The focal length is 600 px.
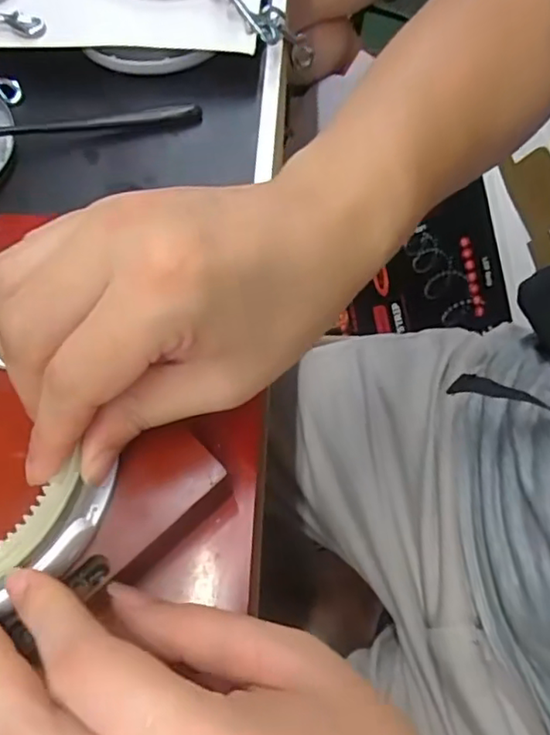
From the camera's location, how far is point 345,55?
990 millimetres

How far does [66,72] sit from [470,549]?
1.476ft

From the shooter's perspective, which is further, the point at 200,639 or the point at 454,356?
the point at 454,356

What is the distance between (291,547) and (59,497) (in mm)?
497

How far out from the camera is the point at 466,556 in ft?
1.393

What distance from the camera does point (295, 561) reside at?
66.6cm

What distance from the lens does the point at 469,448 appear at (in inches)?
17.98

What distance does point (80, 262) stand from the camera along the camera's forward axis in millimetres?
186

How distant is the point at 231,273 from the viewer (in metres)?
0.187

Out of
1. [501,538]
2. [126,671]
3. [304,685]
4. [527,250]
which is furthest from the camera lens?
[527,250]

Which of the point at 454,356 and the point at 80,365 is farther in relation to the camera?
the point at 454,356

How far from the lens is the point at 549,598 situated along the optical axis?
1.167 feet

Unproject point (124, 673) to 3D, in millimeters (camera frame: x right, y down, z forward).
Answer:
(-41, 83, 156)

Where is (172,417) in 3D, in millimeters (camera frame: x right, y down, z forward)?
(-39, 19, 222)

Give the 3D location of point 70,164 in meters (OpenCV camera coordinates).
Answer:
(-0.141, -0.137, 0.410)

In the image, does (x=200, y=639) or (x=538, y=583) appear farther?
(x=538, y=583)

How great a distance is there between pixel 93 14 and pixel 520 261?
2.023 feet

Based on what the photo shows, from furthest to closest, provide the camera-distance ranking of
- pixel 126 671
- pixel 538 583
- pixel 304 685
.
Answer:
pixel 538 583 > pixel 304 685 > pixel 126 671

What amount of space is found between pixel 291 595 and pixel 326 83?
77.8 centimetres

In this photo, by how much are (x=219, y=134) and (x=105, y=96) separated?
92 millimetres

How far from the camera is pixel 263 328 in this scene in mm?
202

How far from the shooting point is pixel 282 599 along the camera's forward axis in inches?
25.66

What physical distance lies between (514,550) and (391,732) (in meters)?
0.237
